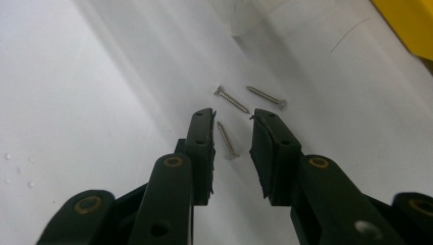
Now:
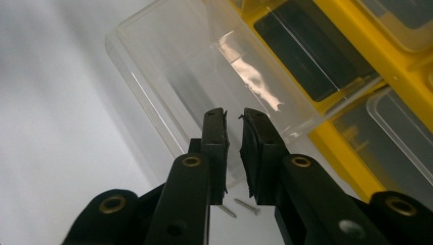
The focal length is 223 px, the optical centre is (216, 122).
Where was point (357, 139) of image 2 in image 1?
out of view
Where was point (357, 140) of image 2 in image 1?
out of view
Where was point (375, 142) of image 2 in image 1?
out of view
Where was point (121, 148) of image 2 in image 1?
[69, 13]
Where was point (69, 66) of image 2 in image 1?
out of view
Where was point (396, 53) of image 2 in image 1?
out of view
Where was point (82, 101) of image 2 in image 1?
out of view
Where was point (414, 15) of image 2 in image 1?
out of view
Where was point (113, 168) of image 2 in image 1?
[60, 44]
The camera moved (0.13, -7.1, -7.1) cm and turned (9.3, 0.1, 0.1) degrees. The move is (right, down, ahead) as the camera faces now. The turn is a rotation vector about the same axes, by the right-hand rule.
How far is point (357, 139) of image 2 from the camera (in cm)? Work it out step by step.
Same point in image 1: out of view, so can't triangulate
Depth by eye ≈ 19.3 cm
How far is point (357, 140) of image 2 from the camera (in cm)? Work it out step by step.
Same point in image 1: out of view, so can't triangulate
Depth by eye ≈ 19.3 cm
